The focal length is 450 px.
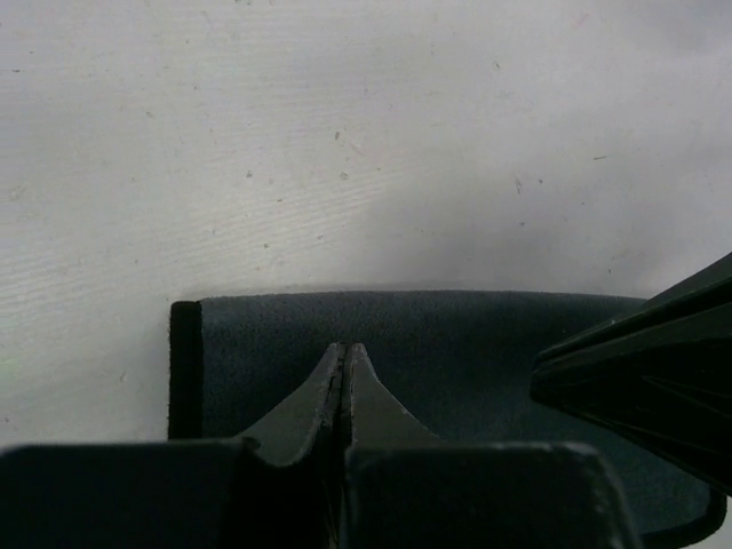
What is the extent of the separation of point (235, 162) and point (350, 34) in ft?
0.276

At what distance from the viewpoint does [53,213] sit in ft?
0.534

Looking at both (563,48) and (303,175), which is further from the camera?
(563,48)

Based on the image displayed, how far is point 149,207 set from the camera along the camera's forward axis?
174 mm

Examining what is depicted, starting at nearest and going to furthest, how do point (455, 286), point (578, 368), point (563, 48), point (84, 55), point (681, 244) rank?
point (578, 368), point (84, 55), point (455, 286), point (563, 48), point (681, 244)

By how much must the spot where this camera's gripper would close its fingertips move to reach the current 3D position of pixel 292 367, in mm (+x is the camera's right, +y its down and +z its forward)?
(-23, 10, 23)

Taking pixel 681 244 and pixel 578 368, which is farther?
pixel 681 244

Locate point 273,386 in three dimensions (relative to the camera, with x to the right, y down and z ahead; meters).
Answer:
(-0.038, 0.041, 0.170)

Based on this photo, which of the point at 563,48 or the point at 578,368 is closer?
the point at 578,368

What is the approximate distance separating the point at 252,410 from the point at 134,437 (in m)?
0.046

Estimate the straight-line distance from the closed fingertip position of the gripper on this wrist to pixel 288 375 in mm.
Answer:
36

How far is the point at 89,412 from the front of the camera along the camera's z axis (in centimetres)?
16.3

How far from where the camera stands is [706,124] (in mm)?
294

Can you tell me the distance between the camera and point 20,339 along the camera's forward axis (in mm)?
157

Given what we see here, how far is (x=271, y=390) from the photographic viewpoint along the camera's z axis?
16.9cm

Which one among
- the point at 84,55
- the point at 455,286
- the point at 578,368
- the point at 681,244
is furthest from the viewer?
the point at 681,244

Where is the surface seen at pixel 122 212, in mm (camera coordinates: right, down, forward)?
(-97, -26, 171)

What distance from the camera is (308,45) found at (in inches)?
7.90

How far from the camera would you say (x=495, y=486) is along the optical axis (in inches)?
1.25

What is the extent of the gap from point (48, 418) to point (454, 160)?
0.666 ft

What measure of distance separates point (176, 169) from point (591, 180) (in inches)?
8.65

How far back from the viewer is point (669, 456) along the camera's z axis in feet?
0.448

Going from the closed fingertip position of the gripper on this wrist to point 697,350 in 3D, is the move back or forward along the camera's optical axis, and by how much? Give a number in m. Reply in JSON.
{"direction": "back", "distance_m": 0.029}

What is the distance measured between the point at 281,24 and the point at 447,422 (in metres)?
0.193

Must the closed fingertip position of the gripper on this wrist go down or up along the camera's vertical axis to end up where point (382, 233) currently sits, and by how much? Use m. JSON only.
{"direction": "up", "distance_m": 0.045}

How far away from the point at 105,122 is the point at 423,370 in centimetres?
16.3

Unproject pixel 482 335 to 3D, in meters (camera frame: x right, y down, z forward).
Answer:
(0.050, 0.026, 0.205)
